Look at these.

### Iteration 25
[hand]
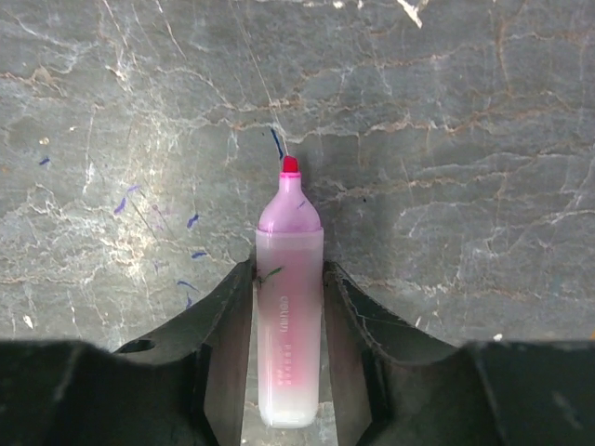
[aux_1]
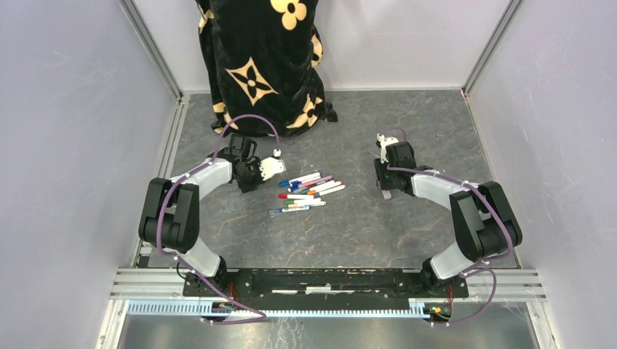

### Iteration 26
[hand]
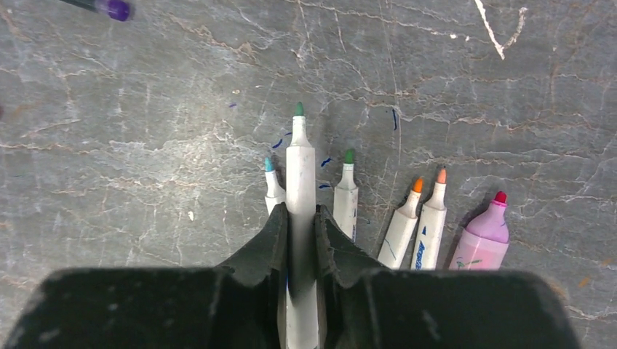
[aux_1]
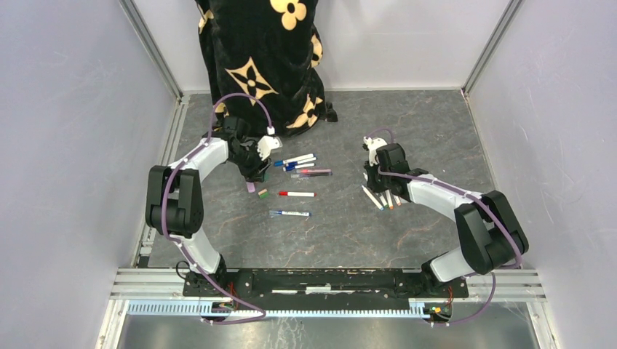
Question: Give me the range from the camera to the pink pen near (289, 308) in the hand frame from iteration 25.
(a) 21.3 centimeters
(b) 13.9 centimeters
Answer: b

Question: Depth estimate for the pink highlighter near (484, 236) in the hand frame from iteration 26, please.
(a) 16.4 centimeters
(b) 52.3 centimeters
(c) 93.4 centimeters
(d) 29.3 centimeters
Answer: a

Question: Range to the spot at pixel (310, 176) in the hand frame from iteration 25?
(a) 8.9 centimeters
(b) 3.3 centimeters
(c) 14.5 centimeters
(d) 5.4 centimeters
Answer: c

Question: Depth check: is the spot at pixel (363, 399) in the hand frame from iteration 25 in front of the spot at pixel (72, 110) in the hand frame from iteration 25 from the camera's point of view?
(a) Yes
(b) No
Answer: a

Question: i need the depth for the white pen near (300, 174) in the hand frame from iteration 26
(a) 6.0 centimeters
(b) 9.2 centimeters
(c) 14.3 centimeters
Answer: c

